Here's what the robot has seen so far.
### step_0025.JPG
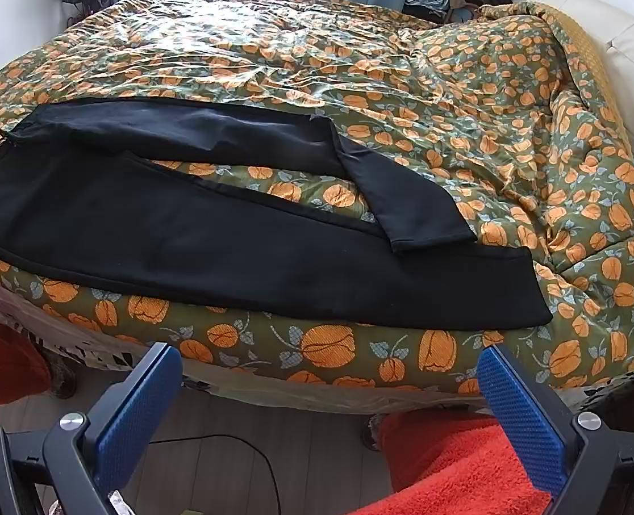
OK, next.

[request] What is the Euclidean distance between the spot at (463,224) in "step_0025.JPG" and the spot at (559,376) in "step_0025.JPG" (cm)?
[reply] 24.3 cm
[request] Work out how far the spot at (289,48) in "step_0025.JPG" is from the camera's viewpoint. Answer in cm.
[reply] 84.4 cm
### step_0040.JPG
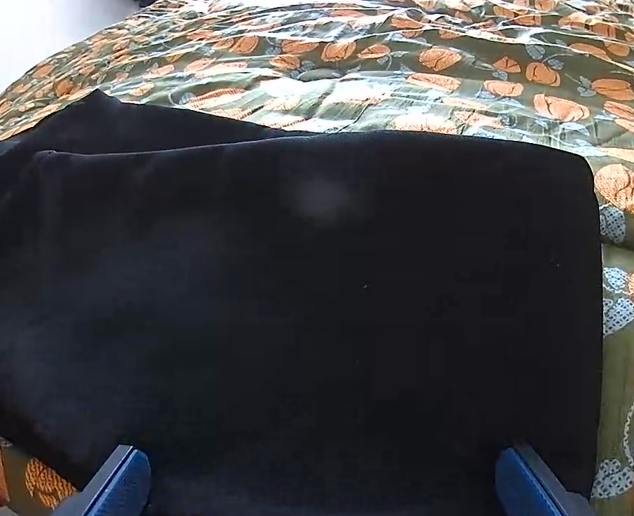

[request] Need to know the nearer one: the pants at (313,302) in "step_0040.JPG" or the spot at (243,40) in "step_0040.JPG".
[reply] The pants at (313,302) in "step_0040.JPG"
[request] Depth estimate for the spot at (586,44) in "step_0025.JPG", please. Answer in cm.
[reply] 67.0 cm
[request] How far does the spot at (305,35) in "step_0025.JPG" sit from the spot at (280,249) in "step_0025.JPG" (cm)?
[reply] 87.0 cm
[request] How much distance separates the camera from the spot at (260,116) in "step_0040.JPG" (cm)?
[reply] 27.1 cm
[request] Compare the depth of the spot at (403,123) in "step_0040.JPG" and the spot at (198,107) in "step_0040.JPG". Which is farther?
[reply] The spot at (198,107) in "step_0040.JPG"
